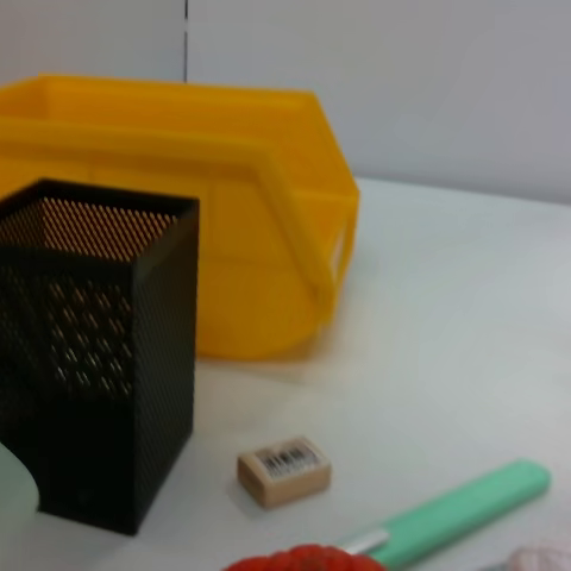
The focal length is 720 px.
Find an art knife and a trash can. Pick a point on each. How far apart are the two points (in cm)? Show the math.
Art knife: at (458, 519), depth ≈ 26.5 cm
Trash can: at (167, 202), depth ≈ 28.6 cm
Offset across the image ≈ 15.8 cm
Depth offset = 28.6 − 26.5 = 2.1 cm
Straight-line distance = √(offset across the image² + depth offset²) = √(15.8² + 2.1²) = 15.9 cm
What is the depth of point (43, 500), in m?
0.28
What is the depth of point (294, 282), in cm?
34.8
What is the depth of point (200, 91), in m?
0.45
